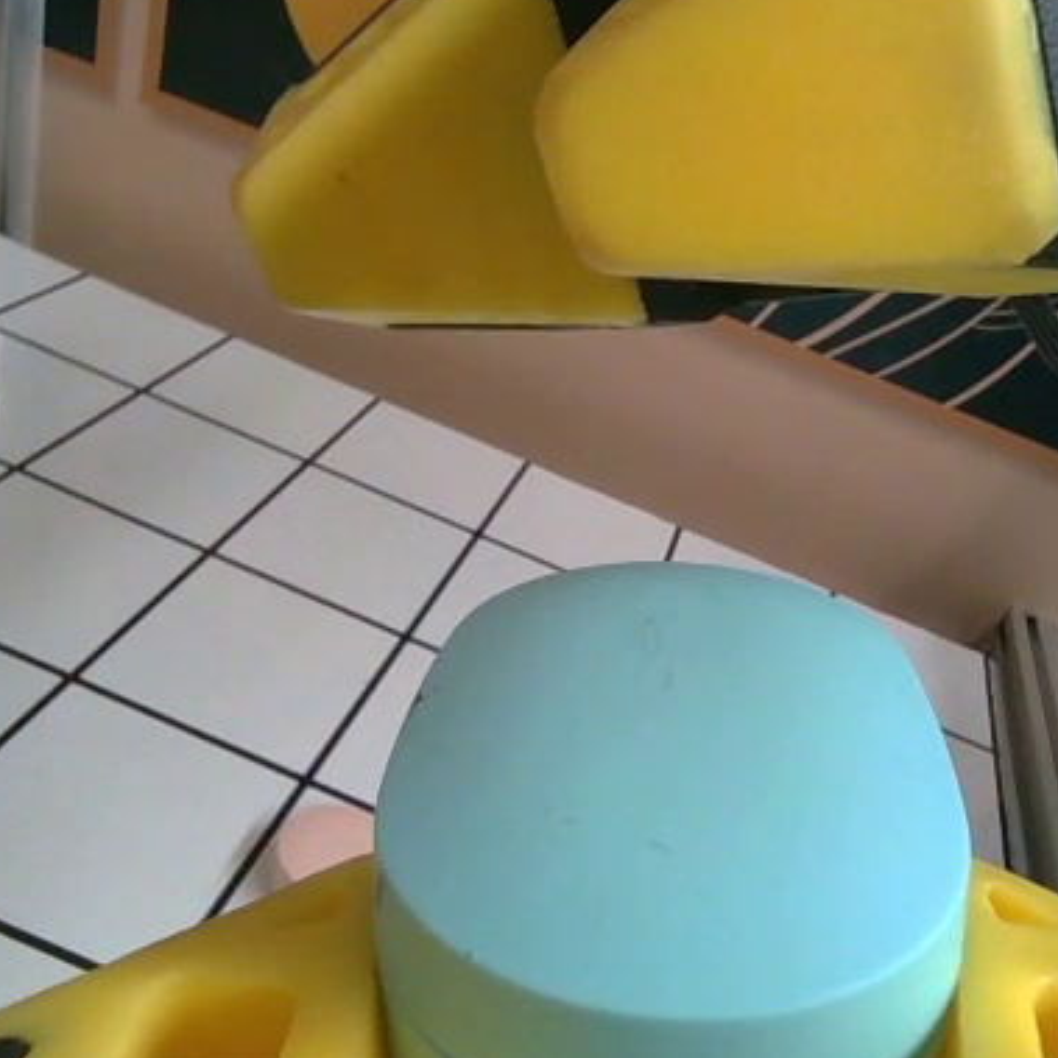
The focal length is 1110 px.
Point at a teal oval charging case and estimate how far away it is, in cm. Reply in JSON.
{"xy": [674, 830], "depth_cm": 6.6}
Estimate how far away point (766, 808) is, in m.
0.07
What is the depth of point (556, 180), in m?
0.09
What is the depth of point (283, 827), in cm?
39.3
